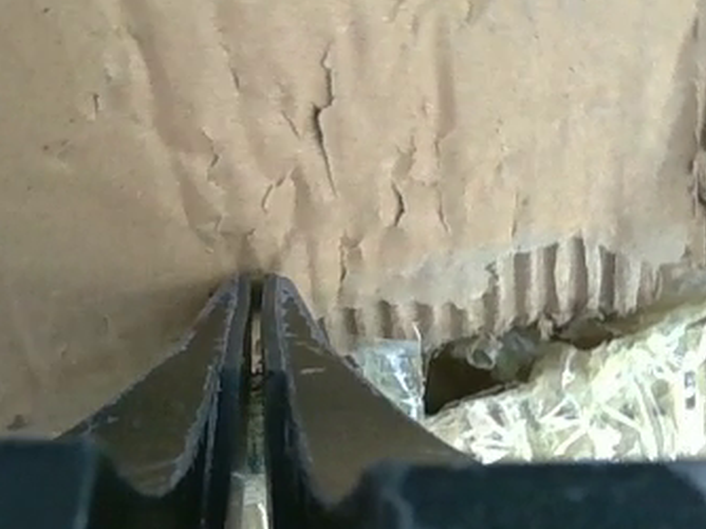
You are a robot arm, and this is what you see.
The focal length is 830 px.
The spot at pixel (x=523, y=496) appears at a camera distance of 3.5 centimeters.
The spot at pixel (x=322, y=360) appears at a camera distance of 10.3 centimeters.
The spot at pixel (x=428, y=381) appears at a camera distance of 15.1 centimeters.
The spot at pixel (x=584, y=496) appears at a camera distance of 3.5 centimeters.
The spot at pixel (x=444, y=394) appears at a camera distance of 15.1 centimeters.
